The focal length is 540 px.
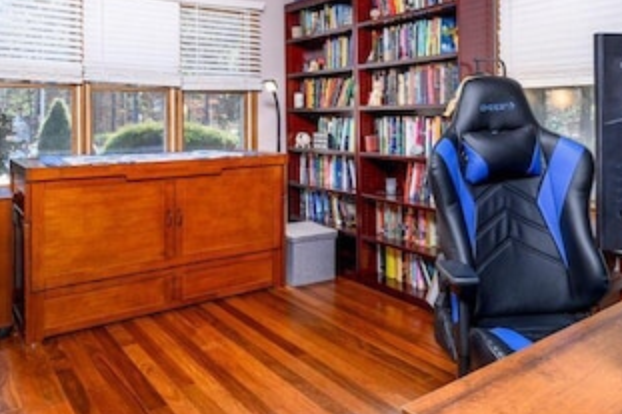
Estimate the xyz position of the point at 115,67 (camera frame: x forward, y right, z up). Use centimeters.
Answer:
(365, -136, 98)

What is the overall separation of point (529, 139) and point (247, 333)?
1.81m

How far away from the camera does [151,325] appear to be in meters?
3.13

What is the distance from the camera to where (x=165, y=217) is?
10.6ft

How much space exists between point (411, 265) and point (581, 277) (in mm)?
1786

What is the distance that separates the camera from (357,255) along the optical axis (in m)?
3.96

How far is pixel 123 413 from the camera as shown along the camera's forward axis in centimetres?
225

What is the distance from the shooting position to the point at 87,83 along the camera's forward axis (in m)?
3.59

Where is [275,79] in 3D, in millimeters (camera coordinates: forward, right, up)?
(4446, -305, 1089)

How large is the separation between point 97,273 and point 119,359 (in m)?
0.55

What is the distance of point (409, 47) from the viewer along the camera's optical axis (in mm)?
3470

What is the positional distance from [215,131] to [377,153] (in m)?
1.35

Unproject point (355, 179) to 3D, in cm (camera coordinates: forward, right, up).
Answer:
(390, 31, 22)

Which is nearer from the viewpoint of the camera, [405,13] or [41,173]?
[41,173]

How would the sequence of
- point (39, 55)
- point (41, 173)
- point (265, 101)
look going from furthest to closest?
point (265, 101) → point (39, 55) → point (41, 173)

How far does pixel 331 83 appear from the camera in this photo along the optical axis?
4.17 m

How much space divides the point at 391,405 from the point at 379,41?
242cm

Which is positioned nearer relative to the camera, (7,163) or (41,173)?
(41,173)

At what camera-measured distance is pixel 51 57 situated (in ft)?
11.2

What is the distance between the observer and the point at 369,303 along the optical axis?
350cm

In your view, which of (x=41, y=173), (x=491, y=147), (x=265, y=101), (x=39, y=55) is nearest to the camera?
(x=491, y=147)

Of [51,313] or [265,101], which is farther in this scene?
[265,101]

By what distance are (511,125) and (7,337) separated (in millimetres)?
2778
